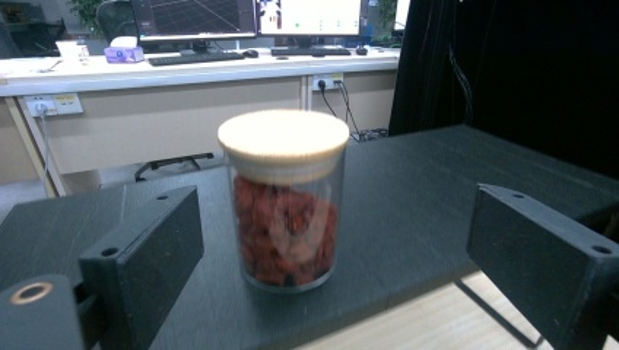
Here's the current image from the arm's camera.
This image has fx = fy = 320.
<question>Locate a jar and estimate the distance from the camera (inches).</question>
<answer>(285, 197), 6.5 inches</answer>
